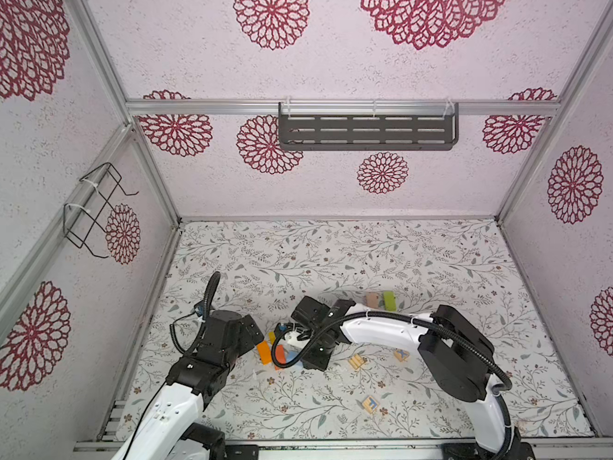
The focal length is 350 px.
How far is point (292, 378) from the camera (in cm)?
88.1
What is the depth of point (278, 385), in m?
0.869
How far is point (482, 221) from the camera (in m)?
1.238
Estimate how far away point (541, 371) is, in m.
0.893
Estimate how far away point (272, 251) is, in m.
1.150
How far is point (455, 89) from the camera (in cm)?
93.0
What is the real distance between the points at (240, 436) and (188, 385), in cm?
31.8
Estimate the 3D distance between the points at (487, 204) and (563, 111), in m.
0.376
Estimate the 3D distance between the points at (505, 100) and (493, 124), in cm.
7.5
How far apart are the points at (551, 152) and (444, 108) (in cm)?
37.4
